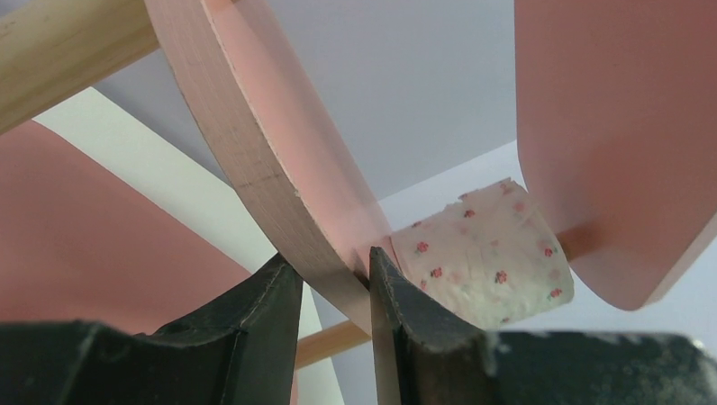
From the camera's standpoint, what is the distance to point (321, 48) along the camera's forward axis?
0.43m

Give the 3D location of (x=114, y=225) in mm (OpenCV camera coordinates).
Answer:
(-174, 16, 271)

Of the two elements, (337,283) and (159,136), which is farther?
(159,136)

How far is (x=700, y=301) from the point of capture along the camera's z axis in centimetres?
58.0

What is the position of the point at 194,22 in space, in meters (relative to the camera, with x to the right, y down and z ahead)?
(-0.038, -0.042, 0.090)

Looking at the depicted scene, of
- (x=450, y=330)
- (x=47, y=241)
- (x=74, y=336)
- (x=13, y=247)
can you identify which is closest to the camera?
(x=74, y=336)

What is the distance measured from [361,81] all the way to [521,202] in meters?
0.27

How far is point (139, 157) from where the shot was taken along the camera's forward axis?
378 mm

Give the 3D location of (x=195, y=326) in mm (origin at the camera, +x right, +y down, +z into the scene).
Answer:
(-31, 23, 72)

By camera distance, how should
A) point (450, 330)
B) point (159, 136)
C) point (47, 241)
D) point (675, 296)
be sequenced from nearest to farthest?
point (450, 330), point (47, 241), point (159, 136), point (675, 296)

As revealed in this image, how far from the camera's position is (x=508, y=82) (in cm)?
59.9

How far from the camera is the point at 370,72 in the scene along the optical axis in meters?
0.49

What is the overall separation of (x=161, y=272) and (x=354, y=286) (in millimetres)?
230

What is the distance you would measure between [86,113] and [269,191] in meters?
0.32

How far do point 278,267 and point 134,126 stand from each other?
364mm

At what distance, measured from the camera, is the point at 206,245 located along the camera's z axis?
1.254 feet

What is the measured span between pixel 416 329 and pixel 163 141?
0.44m

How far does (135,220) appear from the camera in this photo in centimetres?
29.3

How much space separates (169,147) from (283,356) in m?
0.41

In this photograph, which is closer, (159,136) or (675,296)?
(159,136)

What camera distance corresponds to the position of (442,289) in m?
0.30

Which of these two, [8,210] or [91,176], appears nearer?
[8,210]

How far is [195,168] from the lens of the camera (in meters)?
0.48
